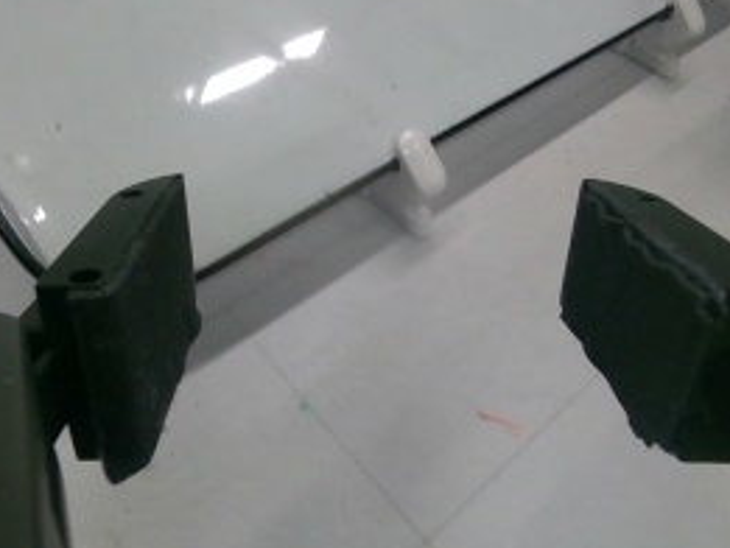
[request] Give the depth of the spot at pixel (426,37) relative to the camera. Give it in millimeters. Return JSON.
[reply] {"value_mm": 209}
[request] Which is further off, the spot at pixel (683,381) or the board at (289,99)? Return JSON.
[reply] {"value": "board at (289,99)"}
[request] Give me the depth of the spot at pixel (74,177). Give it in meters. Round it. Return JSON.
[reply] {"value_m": 0.15}
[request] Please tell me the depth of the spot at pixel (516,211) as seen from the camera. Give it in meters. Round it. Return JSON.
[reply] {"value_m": 0.24}
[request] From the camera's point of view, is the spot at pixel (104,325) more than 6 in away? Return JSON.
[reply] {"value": false}
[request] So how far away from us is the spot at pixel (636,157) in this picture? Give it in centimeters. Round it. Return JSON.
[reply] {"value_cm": 26}
